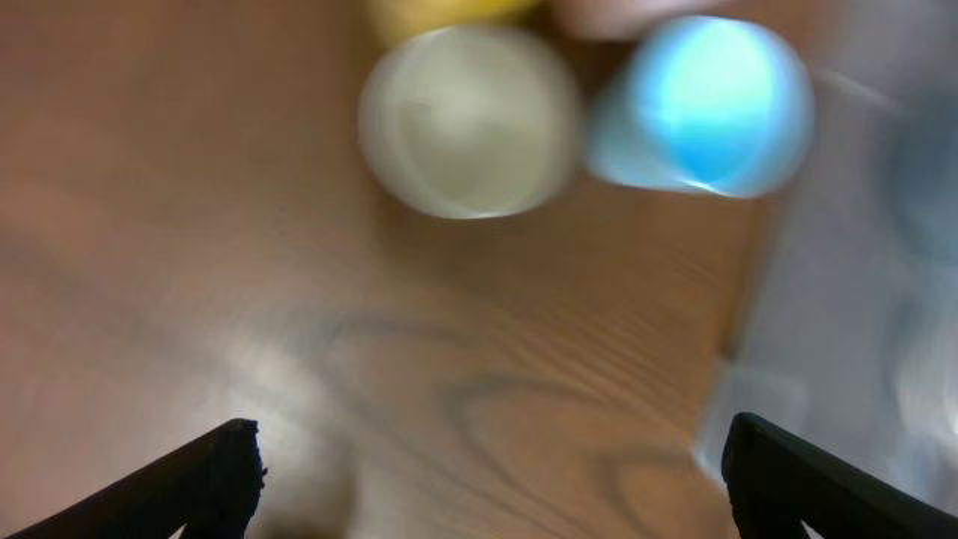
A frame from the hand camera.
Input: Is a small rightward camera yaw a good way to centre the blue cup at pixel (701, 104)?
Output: Yes
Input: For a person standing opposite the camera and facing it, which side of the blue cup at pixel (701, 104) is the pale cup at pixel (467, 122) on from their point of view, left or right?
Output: Right
